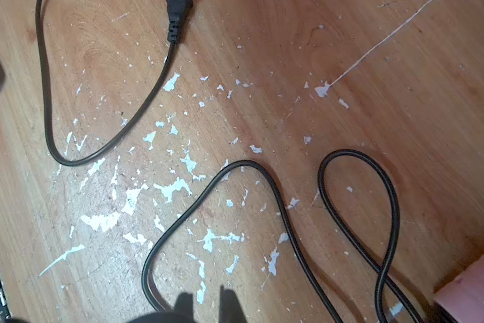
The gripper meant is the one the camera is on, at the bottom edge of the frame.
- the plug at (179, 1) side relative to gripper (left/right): left
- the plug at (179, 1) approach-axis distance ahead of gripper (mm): 254
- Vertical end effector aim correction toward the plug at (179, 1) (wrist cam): up
